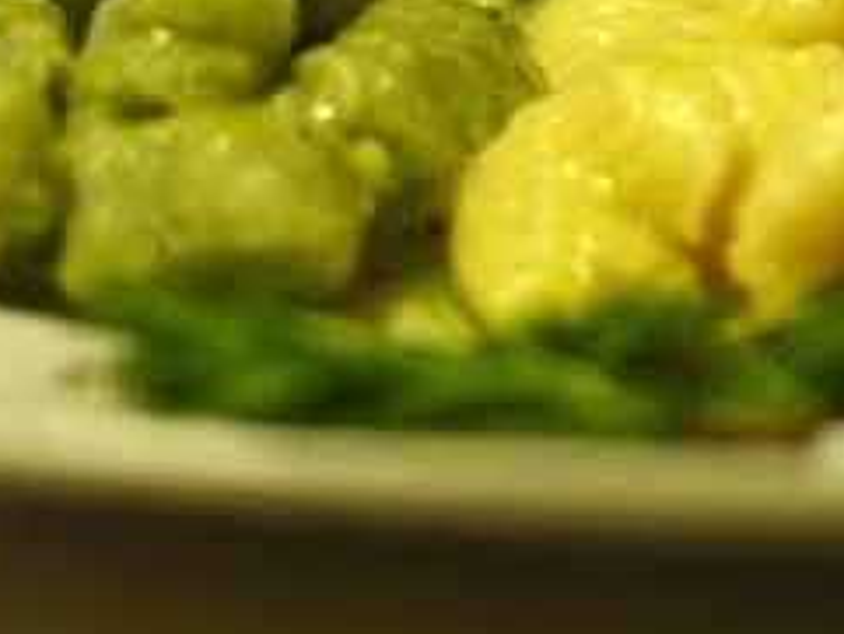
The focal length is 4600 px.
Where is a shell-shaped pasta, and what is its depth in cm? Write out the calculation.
Pixel: (621, 180)
Endpoints: (460, 288), (835, 50)
Span in the image = √((835 - 460)² + (288 - 50)²) = 444 px
Actual span ≈ 4.1 cm
Depth = focal length · actual span / span in the image = 4600 · 4.1 / 444 = 42.5 cm
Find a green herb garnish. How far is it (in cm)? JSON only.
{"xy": [628, 362], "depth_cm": 40.1}
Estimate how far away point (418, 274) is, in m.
0.439
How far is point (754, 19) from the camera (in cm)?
46.7
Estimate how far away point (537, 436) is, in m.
0.394
